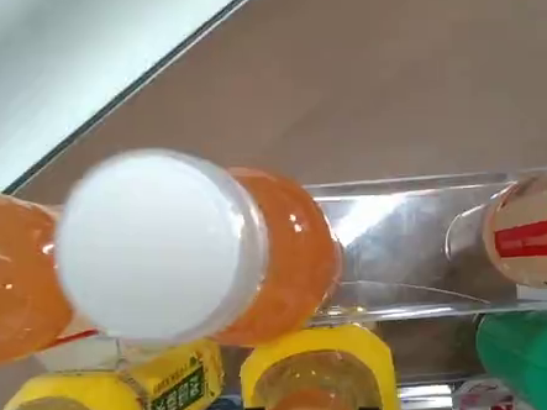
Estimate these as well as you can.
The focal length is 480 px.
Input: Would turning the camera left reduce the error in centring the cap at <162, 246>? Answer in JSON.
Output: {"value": "yes"}
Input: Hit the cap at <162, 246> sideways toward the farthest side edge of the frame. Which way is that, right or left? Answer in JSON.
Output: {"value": "right"}
